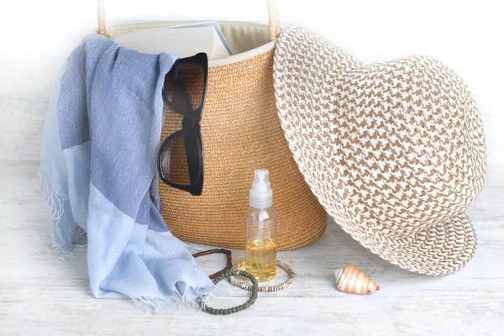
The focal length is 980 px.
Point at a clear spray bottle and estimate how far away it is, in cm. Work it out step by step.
Position in the image: (261, 229)
Edge pixels: (260, 169), (261, 281)
Apparent span = √((261 - 260)² + (281 - 169)²) = 112 px
True span ≈ 12.4 cm
Depth = focal length · true span / apparent span = 980 · 12.4 / 112 = 108.5 cm
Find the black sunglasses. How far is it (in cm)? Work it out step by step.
Position in the image: (190, 133)
Edge pixels: (181, 189), (188, 58)
Apparent span = √((188 - 181)² + (189 - 58)²) = 131 px
True span ≈ 14.2 cm
Depth = focal length · true span / apparent span = 980 · 14.2 / 131 = 106.2 cm
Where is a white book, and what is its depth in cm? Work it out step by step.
Position in the image: (180, 40)
Edge pixels: (115, 39), (227, 41)
Apparent span = √((227 - 115)² + (41 - 39)²) = 112 px
True span ≈ 13.1 cm
Depth = focal length · true span / apparent span = 980 · 13.1 / 112 = 114.6 cm
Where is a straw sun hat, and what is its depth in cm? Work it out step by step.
Position in the image: (385, 149)
Edge pixels: (287, 28), (472, 254)
Apparent span = √((472 - 287)² + (254 - 28)²) = 292 px
True span ≈ 31.7 cm
Depth = focal length · true span / apparent span = 980 · 31.7 / 292 = 106.4 cm
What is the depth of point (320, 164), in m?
1.07
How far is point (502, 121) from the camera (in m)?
1.39
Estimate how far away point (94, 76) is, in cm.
108.1
